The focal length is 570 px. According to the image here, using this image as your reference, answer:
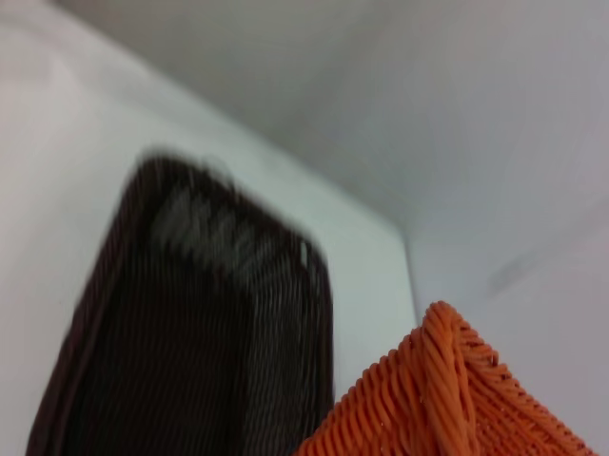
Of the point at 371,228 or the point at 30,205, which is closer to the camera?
the point at 30,205

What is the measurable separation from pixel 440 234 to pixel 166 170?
51.5 centimetres

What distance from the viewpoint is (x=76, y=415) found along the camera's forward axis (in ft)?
1.33

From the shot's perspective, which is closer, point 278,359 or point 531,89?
point 278,359

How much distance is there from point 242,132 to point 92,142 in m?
0.22

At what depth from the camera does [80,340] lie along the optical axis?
341 millimetres

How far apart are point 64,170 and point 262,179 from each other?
0.836 feet

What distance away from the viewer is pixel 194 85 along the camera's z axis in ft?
2.53

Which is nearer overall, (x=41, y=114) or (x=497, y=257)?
(x=41, y=114)

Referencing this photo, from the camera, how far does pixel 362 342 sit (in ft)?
2.21

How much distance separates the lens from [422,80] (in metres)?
0.77

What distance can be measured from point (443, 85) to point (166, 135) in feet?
1.22

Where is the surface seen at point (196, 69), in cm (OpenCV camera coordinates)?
(-15.1, -21.0, 76.2)

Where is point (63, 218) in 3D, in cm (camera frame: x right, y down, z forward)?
(-21.3, -0.9, 49.9)

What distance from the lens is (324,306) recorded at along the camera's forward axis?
1.697ft

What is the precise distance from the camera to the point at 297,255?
541mm

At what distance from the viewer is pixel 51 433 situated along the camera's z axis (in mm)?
305
